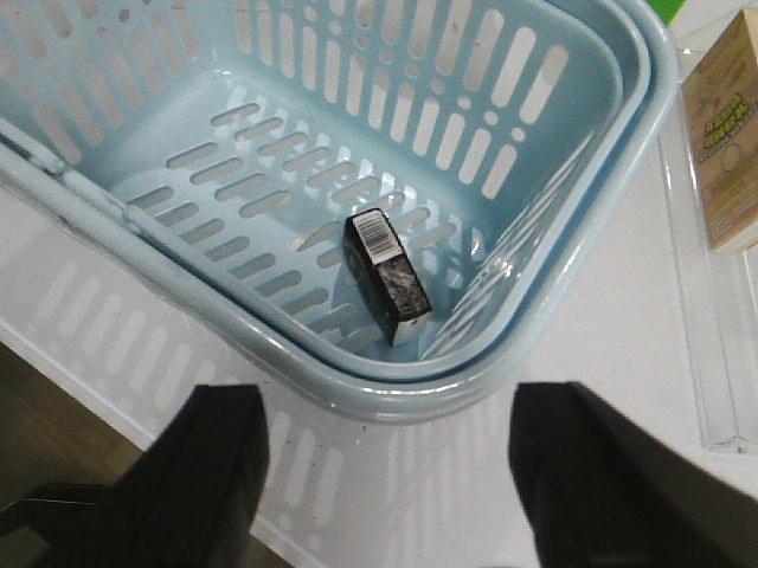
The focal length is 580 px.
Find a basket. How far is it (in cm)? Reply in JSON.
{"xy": [206, 136], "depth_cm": 42.7}
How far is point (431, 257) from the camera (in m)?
0.402
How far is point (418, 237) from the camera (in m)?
0.408
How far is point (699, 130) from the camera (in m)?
0.452
